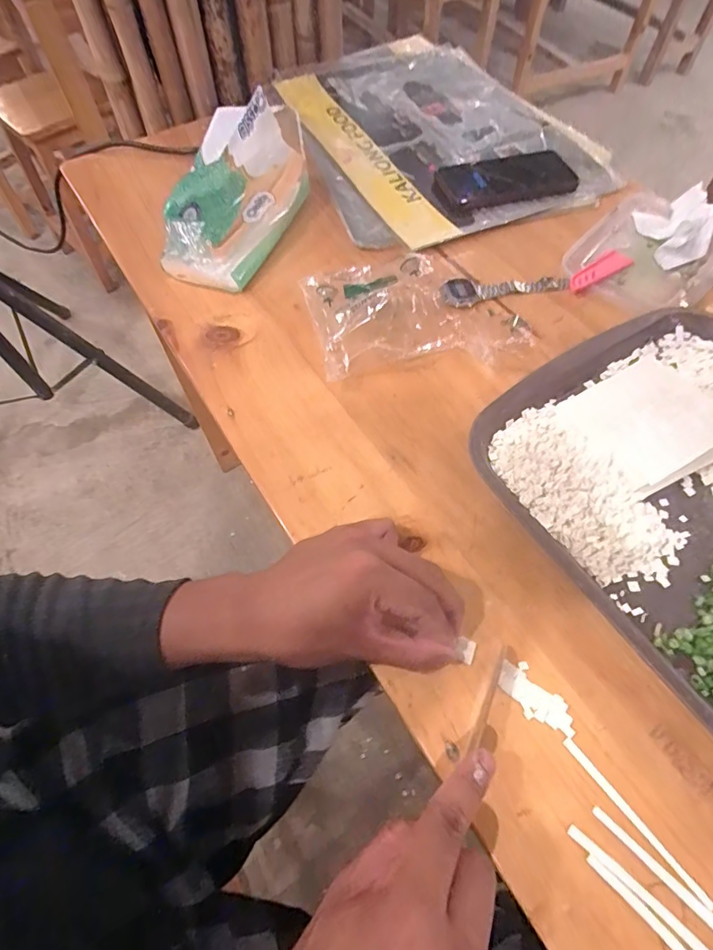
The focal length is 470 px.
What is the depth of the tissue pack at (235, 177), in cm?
49.5
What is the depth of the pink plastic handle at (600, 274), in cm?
49.0
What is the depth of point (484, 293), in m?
0.474
